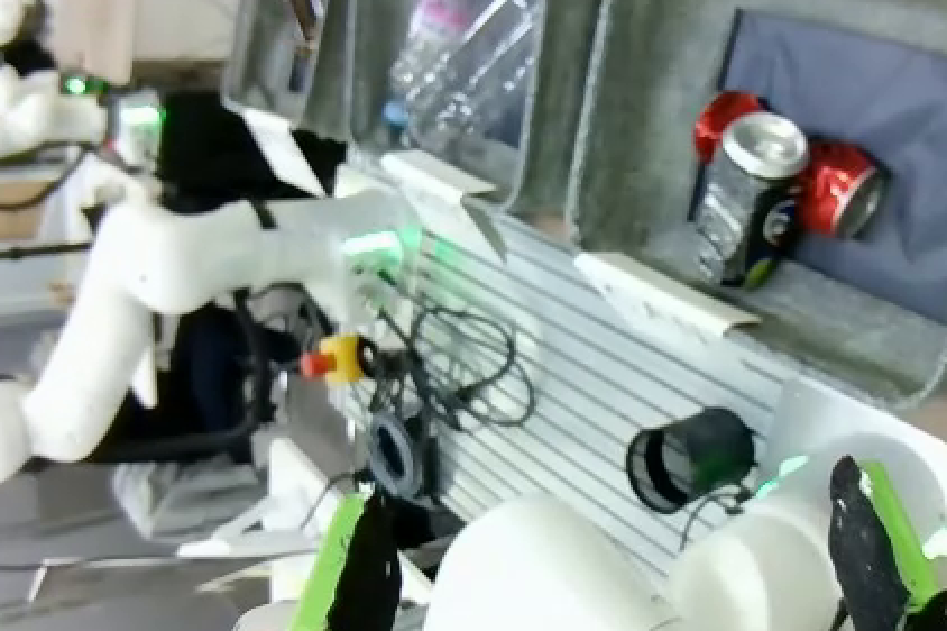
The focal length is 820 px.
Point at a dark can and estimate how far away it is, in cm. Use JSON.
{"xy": [752, 209], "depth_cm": 48.6}
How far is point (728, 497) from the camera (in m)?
0.792
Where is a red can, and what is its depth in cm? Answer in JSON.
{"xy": [838, 191], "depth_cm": 47.7}
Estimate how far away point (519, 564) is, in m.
0.436
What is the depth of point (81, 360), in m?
0.908
